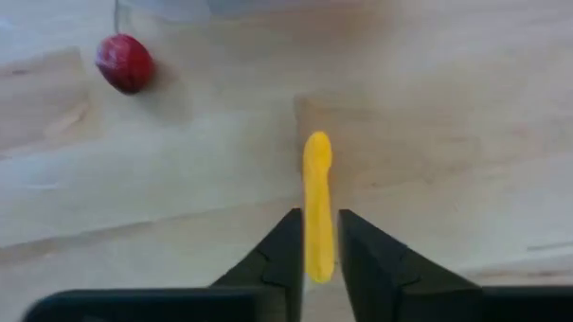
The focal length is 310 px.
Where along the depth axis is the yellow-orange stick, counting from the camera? 5.2 inches
